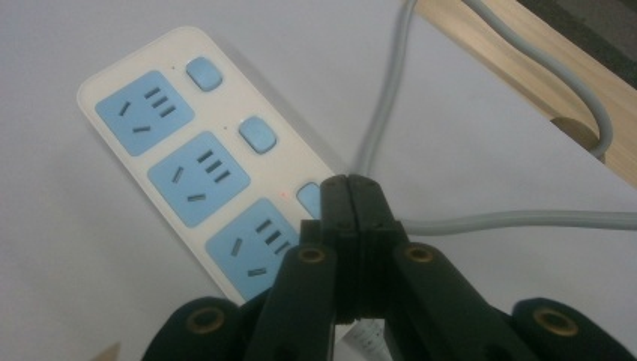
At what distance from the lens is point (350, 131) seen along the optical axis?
19.5cm

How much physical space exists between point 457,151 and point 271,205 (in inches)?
4.83

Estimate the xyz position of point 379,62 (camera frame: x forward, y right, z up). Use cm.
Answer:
(21.2, 4.0, 7.6)

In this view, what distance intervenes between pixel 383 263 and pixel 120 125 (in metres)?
0.136

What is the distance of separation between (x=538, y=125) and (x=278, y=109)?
17.0cm

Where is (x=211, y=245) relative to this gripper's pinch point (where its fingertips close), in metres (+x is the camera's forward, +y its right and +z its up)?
(0.028, -0.055, -0.022)

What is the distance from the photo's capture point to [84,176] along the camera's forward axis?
0.171m

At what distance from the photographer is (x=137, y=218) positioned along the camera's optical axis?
0.550 feet

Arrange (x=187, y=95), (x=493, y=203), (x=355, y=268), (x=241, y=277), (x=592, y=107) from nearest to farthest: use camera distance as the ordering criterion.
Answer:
1. (x=355, y=268)
2. (x=241, y=277)
3. (x=187, y=95)
4. (x=493, y=203)
5. (x=592, y=107)

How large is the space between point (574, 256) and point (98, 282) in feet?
0.848

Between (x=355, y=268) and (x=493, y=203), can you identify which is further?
(x=493, y=203)

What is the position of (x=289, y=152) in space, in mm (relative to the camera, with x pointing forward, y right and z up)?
(157, -14, 13)

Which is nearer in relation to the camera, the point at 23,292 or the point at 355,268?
the point at 355,268

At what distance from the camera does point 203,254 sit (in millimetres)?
139

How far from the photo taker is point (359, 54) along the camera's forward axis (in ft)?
0.695

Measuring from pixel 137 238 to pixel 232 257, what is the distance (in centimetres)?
6.0

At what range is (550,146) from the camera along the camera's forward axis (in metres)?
0.210

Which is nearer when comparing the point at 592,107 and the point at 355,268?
the point at 355,268

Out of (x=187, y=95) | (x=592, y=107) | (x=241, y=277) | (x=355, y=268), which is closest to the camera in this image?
(x=355, y=268)

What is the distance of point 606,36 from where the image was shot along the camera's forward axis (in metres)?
1.230

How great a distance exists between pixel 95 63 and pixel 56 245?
0.344 ft

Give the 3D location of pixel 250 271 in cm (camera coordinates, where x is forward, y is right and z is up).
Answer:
(13.9, -2.9, -3.9)

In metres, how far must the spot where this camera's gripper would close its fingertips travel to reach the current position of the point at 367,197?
0.014

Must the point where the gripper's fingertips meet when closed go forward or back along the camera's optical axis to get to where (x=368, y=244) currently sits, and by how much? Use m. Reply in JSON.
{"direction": "back", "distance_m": 0.030}

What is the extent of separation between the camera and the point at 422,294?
60 millimetres

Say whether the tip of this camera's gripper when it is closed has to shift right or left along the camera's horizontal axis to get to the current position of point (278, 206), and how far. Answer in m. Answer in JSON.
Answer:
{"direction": "left", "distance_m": 0.027}

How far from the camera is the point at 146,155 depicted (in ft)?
0.485
